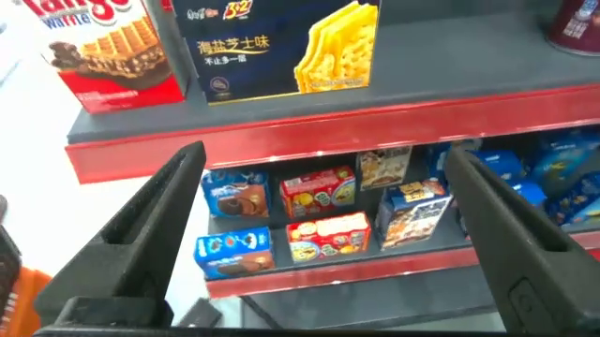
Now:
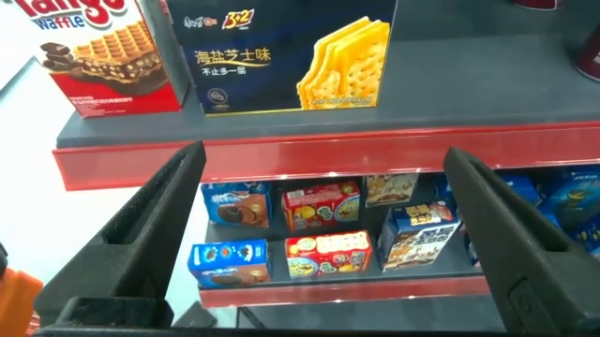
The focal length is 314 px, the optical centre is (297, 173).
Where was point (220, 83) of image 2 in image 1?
[222, 72]
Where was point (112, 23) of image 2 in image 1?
[118, 20]
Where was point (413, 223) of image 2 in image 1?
[408, 200]
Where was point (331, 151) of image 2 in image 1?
[329, 130]
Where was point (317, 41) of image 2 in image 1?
[311, 26]
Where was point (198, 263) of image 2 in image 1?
[204, 254]
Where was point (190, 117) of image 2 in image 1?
[194, 107]
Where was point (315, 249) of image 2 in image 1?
[316, 232]
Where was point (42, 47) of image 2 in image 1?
[50, 46]
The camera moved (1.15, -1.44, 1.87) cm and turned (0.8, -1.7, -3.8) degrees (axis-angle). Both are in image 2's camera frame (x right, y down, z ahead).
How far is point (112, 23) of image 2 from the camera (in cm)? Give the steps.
Match in image 1: (118, 20)
Lens distortion: small
Without the rotation = (118, 20) rotated by (-0.8, 1.7, 3.8) degrees = (141, 17)
Parallax in x = 141 - 112 = 29 px
Pixels from centre = 141 - 297 = -156 px
Depth = (focal length · move right - pixels from centre · move ahead) / parallax = (314 · 1.15 - (-156) · 1.87) / 29 = (361.1 - (-291.72)) / 29 = 652.82 / 29 = 22.5 cm
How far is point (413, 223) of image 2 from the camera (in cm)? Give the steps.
Match in image 1: (408, 200)
Lens distortion: small
Without the rotation = (408, 200) rotated by (-0.8, 1.7, 3.8) degrees = (417, 212)
Parallax in y = 212 - 223 = -11 px
Pixels from centre = 212 - 173 = 39 px
Depth = (focal length · move down - pixels from centre · move ahead) / parallax = (314 · (-1.44) - 39 · 1.87) / (-11) = (-452.16 - 72.93) / (-11) = -525.09 / (-11) = 47.7 cm
